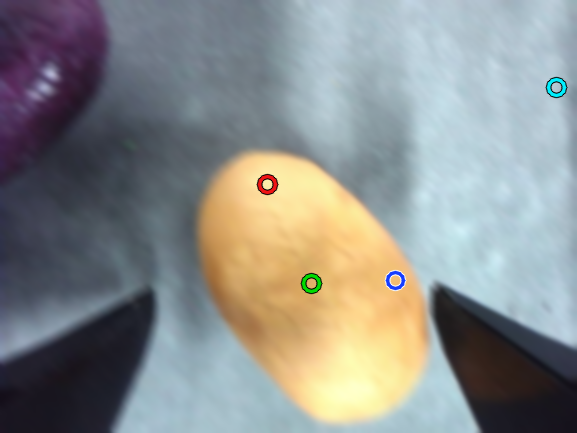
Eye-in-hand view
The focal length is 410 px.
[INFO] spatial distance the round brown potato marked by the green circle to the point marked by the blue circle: 26 mm.
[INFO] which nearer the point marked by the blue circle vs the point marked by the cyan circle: The point marked by the blue circle.
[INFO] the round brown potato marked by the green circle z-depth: 109 mm.
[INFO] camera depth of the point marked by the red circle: 113 mm.
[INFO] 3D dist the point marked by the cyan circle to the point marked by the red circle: 192 mm.
